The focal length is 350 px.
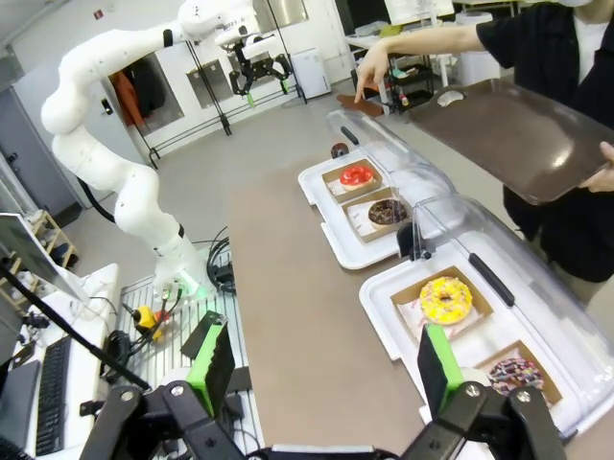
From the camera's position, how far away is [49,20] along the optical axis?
2.423 metres

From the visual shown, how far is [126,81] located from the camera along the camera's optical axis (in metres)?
3.172

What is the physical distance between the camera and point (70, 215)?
11.640 feet

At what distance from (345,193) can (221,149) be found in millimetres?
2896

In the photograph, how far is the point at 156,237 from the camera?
91.1 cm

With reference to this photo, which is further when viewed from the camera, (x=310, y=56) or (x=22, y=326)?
(x=310, y=56)

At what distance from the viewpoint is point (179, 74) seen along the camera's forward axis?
11.273 ft

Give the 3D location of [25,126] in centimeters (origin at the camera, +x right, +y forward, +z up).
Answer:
(-317.3, 286.1, 125.5)

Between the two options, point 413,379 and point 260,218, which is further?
point 260,218

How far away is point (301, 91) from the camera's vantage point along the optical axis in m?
3.822

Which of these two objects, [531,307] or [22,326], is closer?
[531,307]

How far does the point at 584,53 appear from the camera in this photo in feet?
1.176

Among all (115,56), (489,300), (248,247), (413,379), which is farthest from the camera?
(248,247)

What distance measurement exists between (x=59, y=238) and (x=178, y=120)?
192.2 cm

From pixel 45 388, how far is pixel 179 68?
3.553 m

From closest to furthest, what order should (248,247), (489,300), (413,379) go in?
(413,379)
(489,300)
(248,247)

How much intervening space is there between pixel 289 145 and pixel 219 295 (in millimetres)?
2288

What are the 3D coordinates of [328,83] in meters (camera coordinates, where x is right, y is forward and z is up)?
(0.234, 3.840, 1.807)

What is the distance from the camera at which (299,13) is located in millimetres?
3334

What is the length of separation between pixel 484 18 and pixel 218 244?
10.296 feet

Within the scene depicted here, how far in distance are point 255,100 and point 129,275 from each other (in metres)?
2.531

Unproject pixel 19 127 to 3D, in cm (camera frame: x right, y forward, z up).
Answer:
(-325.5, 283.9, 124.1)

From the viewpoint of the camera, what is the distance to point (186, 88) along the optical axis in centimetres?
355.8
